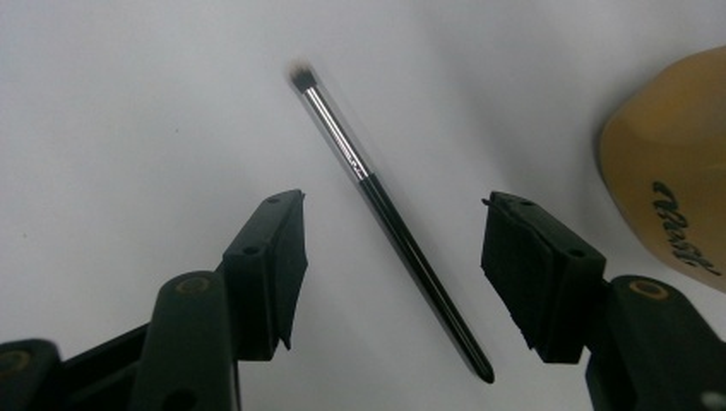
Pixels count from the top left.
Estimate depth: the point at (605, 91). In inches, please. 5.7
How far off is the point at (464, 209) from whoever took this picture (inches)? 6.0
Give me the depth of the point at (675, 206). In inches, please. 4.4
